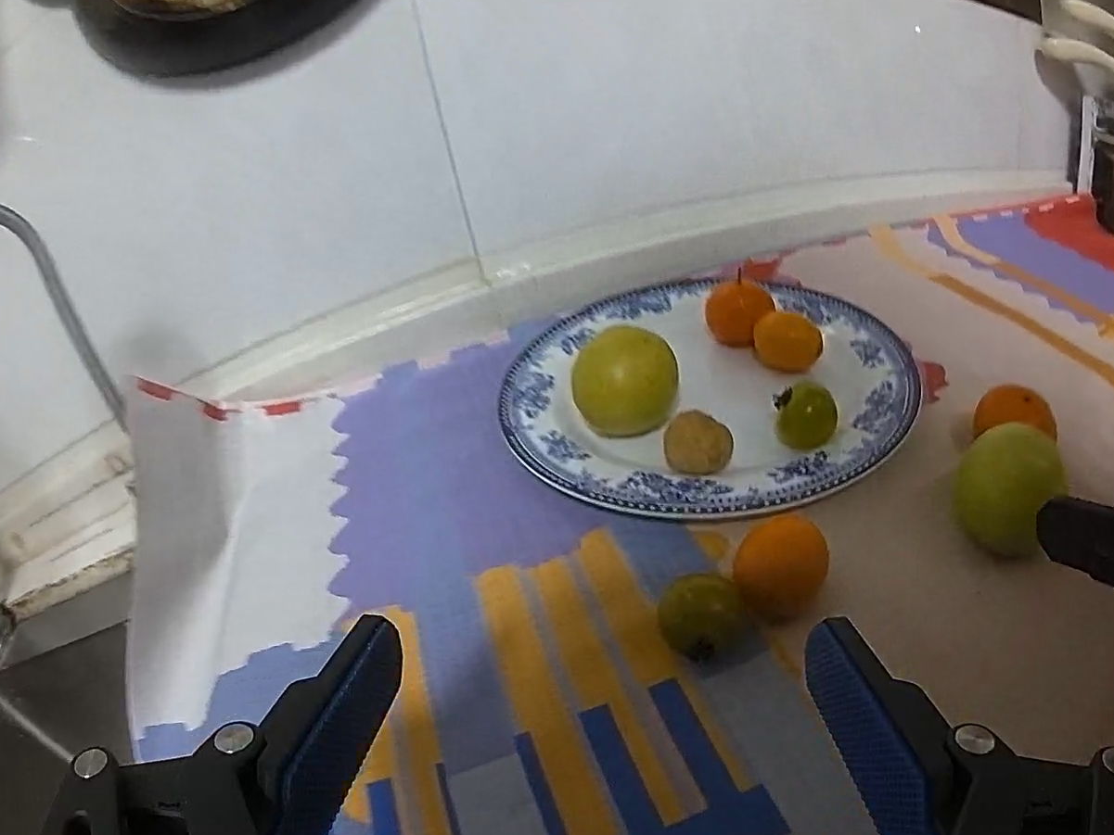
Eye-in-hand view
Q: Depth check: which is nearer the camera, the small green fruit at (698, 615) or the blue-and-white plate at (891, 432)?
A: the small green fruit
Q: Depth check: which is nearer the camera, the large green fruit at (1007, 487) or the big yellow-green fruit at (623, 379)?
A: the large green fruit
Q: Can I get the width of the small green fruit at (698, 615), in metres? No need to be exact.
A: 0.03 metres
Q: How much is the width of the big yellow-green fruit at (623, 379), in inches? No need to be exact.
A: 2 inches
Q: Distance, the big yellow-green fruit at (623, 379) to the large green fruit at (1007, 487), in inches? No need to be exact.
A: 6 inches
